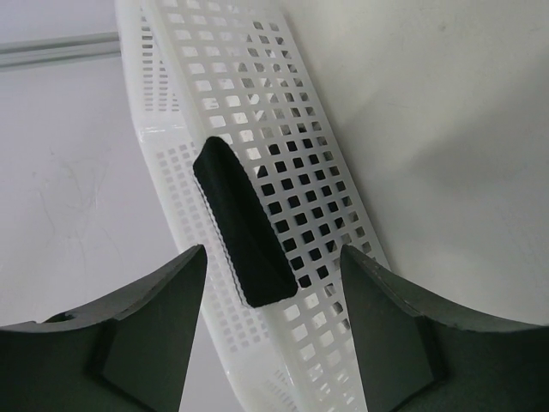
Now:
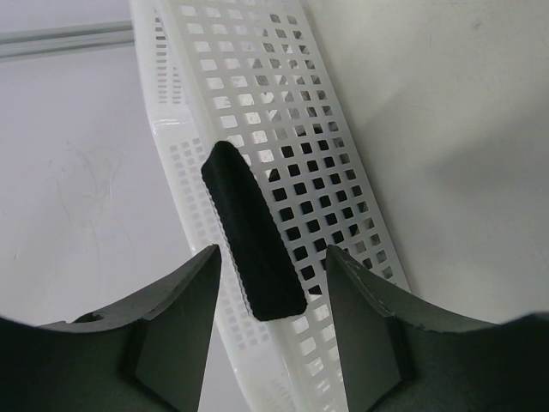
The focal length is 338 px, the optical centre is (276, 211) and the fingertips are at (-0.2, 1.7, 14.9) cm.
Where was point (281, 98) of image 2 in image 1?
[267, 99]
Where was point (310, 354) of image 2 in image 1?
[302, 341]
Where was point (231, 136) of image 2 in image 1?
[220, 135]
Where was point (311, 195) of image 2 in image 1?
[298, 190]
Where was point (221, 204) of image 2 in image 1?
[214, 197]
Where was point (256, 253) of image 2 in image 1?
[249, 239]
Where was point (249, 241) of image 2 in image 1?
[242, 228]
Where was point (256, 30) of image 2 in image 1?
[241, 36]
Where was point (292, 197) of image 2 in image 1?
[280, 192]
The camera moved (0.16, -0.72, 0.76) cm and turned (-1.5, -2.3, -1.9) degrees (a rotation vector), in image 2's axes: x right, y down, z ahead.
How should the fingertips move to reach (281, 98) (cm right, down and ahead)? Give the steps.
Same point in image 1: (267, 99)
Lens distortion: small
With the camera's turn undone = (267, 99) rotated by (1.5, 2.3, 1.9) degrees = (284, 89)
Shift in y = 89 - 98 = -9 px, too small to triangulate
Depth ≈ 18.9 cm
Right of the camera = (x - centre x) * depth / focal length = (281 - 276) * 18.9 / 338 = 0.3 cm
Down from the camera = (y - centre y) * depth / focal length = (98 - 211) * 18.9 / 338 = -6.3 cm
From the fingertips = (right, down, depth) - fingertips = (0.3, -6.3, 18.9) - (-0.2, 1.7, 14.9) = (0.5, -8.0, 4.0) cm
Would the fingertips close on that exact spot? no
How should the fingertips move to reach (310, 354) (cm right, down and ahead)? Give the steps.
Same point in image 1: (302, 341)
Lens distortion: small
With the camera's turn undone = (302, 341) rotated by (1.5, 2.3, 1.9) degrees = (311, 332)
Shift in y = 332 - 354 = -22 px
Pixels from centre = 332 - 211 = 121 px
Depth = (focal length * move down - pixels from centre * move ahead) / shift = (338 * (-0.72) - 121 * 0.76) / (-22) = (-243.36 - 91.96) / (-22) = -335.32 / (-22) = 15.2 cm
Right of the camera = (x - centre x) * depth / focal length = (310 - 276) * 15.2 / 338 = 1.5 cm
Down from the camera = (y - centre y) * depth / focal length = (354 - 211) * 15.2 / 338 = 6.4 cm
From the fingertips = (right, down, depth) - fingertips = (1.5, 6.4, 15.2) - (-0.2, 1.7, 14.9) = (1.7, 4.7, 0.3) cm
Would the fingertips close on that exact spot? no
